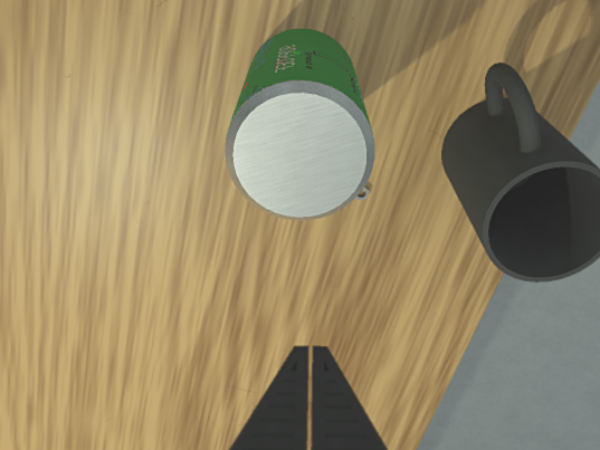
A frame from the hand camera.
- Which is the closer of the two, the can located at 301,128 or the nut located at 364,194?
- the can
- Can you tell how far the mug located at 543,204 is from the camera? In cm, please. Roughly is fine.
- 36 cm
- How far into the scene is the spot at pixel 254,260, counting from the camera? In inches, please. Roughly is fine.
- 17 in
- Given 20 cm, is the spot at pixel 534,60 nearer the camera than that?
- no
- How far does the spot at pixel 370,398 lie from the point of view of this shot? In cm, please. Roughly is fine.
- 49 cm
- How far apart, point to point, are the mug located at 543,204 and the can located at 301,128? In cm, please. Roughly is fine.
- 19 cm
